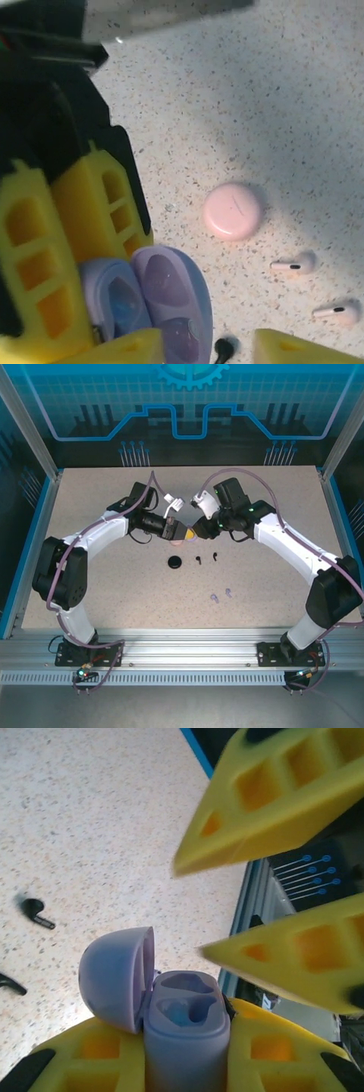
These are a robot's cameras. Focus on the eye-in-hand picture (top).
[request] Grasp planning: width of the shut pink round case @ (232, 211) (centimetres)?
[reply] roughly 4.9 cm
